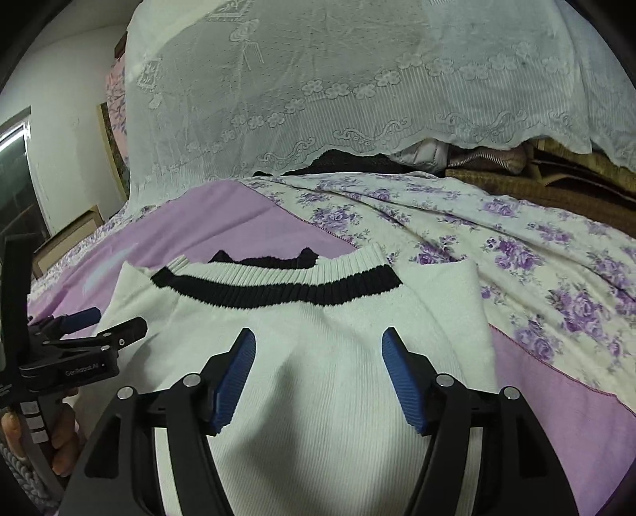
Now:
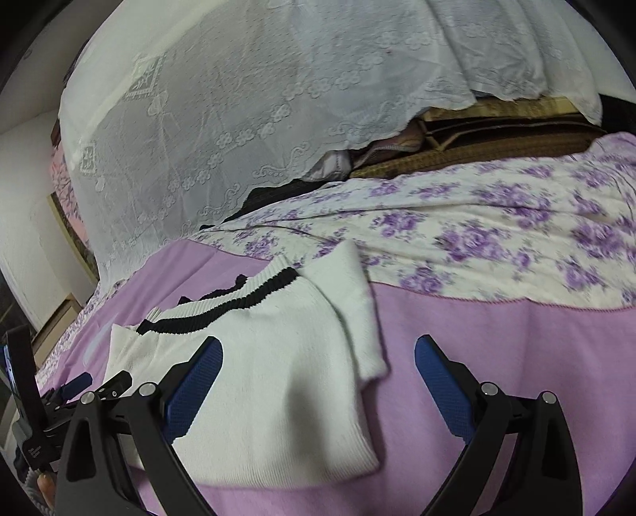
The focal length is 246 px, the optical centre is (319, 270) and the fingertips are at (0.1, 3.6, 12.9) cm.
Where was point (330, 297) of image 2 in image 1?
[445, 331]
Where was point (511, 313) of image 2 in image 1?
[602, 406]
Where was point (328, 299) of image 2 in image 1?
[443, 332]
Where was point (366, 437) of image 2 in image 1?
out of view
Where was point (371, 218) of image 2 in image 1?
[485, 238]
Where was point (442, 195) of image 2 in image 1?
[563, 244]
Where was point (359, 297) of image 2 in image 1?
[482, 345]
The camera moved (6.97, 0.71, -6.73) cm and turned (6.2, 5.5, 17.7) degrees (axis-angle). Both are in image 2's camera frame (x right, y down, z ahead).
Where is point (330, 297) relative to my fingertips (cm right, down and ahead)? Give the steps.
Same point in image 1: (445, 331)
Lens distortion: too large to triangulate
Estimated depth ~ 20.4 cm
Right of the camera = (x - centre x) * depth / focal length = (330 - 319) * 20.4 / 246 = 0.9 cm
Down from the camera = (y - centre y) * depth / focal length = (297 - 270) * 20.4 / 246 = 2.2 cm
From the fingertips = (right, down, depth) - fingertips = (0.9, 2.2, 20.4) - (0.1, 3.6, 12.9) = (0.8, -1.4, 7.5) cm
Between the fingers? no
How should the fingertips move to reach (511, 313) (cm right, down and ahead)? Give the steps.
Same point in image 1: (602, 406)
Lens distortion: too large to triangulate
Estimated depth ~ 13.2 cm
Right of the camera ~ 13.6 cm
Down from the camera ~ 3.0 cm
From the fingertips = (right, down, depth) - fingertips = (13.6, 3.0, 13.2) - (0.1, 3.6, 12.9) = (13.5, -0.6, 0.3) cm
Between the fingers? no
